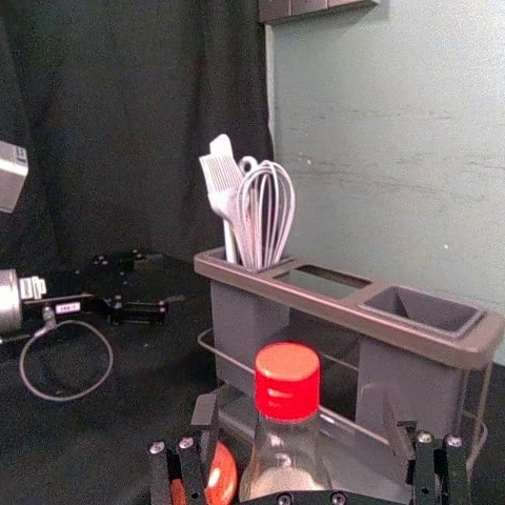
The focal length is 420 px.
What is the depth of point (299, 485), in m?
0.18
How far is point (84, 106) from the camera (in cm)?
76.8
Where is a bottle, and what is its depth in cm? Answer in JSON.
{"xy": [286, 463], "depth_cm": 18.1}
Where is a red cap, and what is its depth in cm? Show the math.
Position in the image: (286, 367)
Edges: (287, 342), (287, 420)
Span in pixels = 420 − 342 = 78 px
Actual span ≈ 3.6 cm
Depth = focal length × actual span / span in pixels = 420 × 3.6 / 78 = 19.4 cm
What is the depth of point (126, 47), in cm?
77.0
